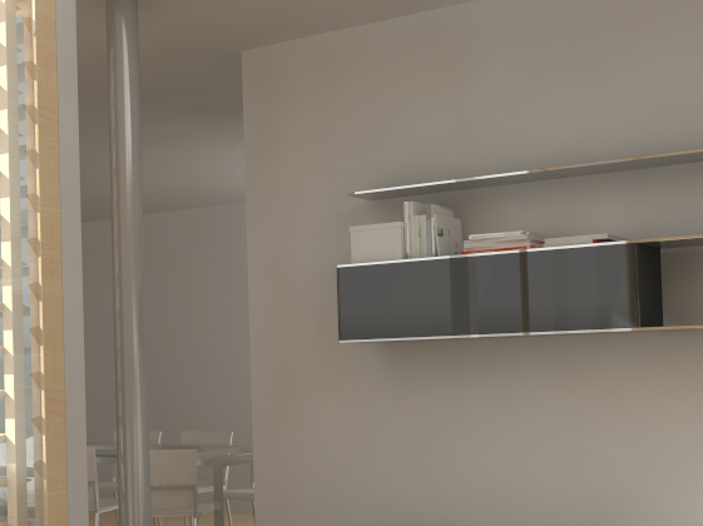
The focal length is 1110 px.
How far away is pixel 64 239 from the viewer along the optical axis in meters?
3.97

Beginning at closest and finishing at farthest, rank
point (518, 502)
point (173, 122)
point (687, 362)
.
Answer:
point (687, 362) < point (518, 502) < point (173, 122)

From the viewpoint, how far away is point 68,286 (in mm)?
3973

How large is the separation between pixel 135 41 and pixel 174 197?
508 cm

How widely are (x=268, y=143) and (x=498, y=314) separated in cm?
149

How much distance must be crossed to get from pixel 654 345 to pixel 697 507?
1.97 ft

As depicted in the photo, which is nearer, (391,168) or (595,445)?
(595,445)

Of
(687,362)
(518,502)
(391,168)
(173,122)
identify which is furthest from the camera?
(173,122)

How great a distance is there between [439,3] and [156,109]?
7.17 feet

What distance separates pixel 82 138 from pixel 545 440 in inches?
151

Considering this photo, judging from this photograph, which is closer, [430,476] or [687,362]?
[687,362]

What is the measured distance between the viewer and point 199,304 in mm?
9939

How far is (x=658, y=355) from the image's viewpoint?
13.3 ft

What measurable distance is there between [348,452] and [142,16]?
1995 millimetres

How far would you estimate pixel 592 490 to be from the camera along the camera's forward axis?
4.15m

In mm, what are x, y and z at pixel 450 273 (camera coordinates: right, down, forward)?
(370, 41, 4171)

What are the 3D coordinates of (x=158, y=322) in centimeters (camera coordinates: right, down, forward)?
(-178, 55, 1018)

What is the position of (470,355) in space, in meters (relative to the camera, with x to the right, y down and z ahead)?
(0.47, 0.37, 4.43)

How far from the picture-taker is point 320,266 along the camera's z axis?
4.82 m

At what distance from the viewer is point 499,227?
4405 millimetres

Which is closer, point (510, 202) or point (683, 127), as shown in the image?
point (683, 127)

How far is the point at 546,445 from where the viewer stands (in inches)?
167

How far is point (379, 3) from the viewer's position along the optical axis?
4.51 m
